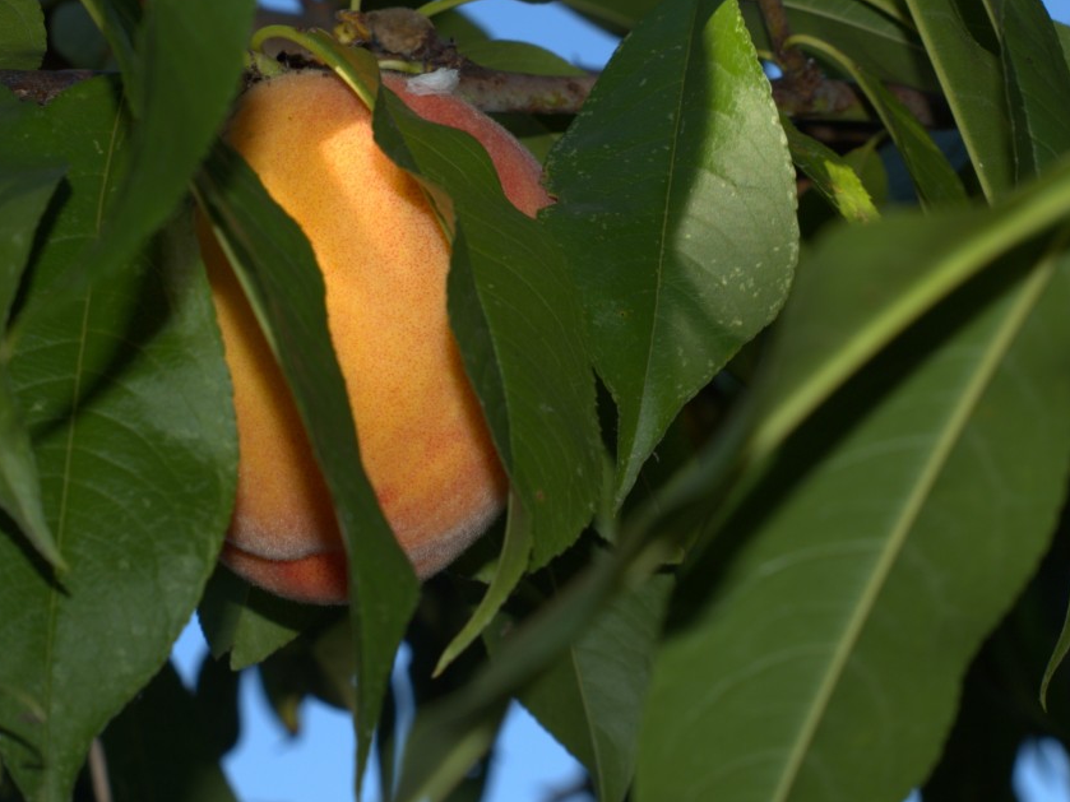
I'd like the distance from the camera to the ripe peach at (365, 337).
In camera coordinates, the ripe peach at (365, 337) has a depth of 35.7 cm.
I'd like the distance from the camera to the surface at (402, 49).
In camera coordinates, the surface at (402, 49) has a depth of 41.3 cm.
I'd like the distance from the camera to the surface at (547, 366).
In camera coordinates, the surface at (547, 366) has a depth of 34.0 cm.
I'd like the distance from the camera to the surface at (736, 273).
In camera coordinates, the surface at (736, 273) has a depth of 36.7 cm.
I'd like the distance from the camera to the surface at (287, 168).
In camera coordinates, the surface at (287, 168) has a depth of 36.6 cm.
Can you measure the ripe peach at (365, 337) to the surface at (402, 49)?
The actual distance between the ripe peach at (365, 337) and the surface at (402, 49) is close to 7.4 cm.
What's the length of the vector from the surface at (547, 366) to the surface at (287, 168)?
The segment joining the surface at (547, 366) and the surface at (287, 168) has a length of 5.2 cm.
